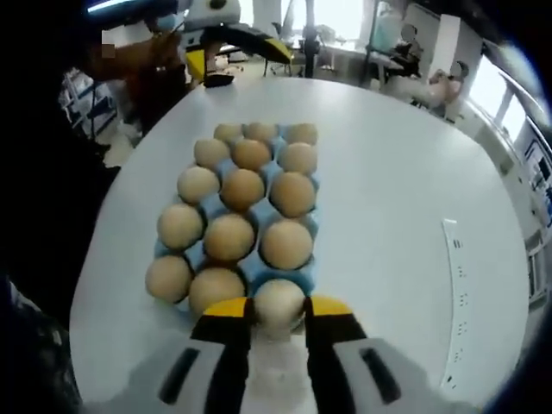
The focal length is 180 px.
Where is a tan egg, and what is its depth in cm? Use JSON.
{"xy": [286, 243], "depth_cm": 12.8}
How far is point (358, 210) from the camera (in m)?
0.20
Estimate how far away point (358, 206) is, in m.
0.20
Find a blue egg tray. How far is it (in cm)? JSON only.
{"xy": [255, 271], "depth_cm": 13.1}
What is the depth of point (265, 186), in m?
0.17
